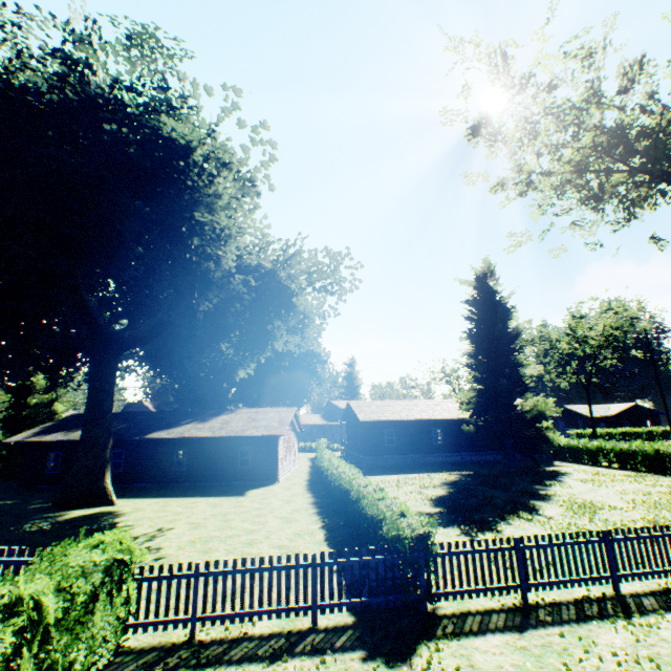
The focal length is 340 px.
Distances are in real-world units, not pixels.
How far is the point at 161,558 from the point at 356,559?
7.60 m

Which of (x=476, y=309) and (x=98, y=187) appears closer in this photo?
(x=98, y=187)

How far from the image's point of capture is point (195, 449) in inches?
1025

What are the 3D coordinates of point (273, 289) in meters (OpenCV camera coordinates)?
(-4.54, -3.32, 24.42)

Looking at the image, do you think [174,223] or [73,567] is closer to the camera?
[73,567]

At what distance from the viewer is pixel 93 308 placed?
18641 millimetres

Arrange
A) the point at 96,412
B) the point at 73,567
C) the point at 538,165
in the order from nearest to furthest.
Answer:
the point at 73,567
the point at 538,165
the point at 96,412

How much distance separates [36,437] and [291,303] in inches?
894

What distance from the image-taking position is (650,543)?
881 cm

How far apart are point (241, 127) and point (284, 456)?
24790 millimetres

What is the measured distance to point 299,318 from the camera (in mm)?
23234

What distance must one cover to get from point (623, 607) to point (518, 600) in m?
2.14

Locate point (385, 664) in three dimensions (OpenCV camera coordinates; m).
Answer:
(0.90, 5.92, 6.05)

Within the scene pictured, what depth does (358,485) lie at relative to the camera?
1349 centimetres

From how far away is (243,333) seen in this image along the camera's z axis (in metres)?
24.6

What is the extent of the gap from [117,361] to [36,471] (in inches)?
532

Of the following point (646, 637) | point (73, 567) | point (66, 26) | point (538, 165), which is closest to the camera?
point (73, 567)

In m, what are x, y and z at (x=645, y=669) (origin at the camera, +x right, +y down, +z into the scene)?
(5.32, 5.73, 5.76)

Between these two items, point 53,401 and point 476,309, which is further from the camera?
point 53,401

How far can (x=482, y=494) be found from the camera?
63.5 ft

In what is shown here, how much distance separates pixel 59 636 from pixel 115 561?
1450mm

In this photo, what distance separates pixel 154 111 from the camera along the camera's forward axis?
16.3 metres

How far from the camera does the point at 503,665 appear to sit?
19.5 ft
